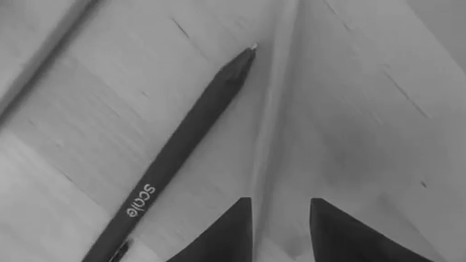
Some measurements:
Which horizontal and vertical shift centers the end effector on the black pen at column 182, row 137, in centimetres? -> 4 cm to the left and 3 cm up.
